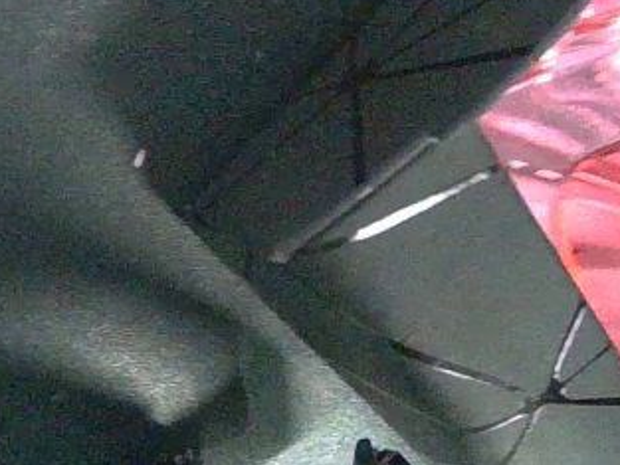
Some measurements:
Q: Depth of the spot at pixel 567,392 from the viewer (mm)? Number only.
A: 84
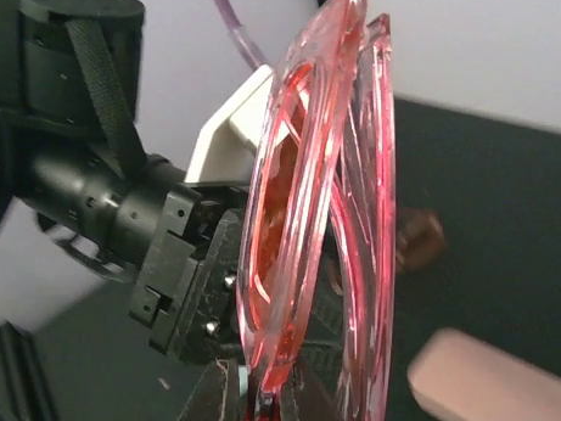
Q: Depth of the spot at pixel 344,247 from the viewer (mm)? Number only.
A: 118
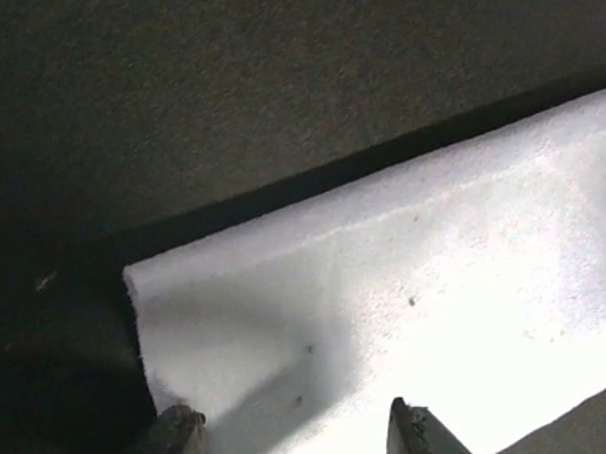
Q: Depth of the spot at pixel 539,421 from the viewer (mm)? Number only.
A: 137
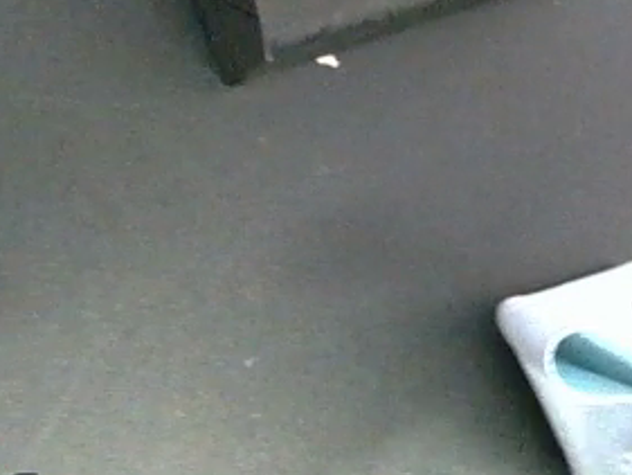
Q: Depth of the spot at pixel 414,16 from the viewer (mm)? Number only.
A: 243
